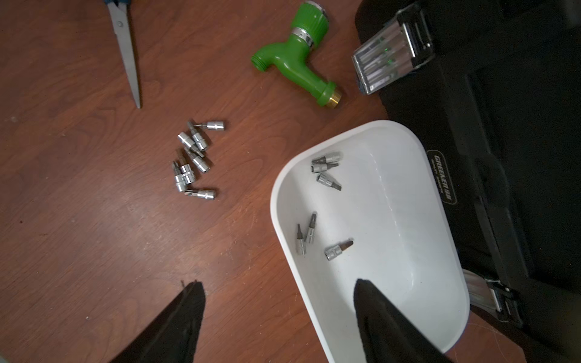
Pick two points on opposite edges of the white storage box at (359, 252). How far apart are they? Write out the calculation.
Actual span: about 16.6 cm
Endpoints: (293, 275), (448, 223)
Span in the image = sqrt((448 - 293)^2 + (275 - 223)^2) = 163 px
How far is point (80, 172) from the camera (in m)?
0.22
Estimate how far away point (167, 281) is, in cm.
23.7
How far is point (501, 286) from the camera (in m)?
0.20
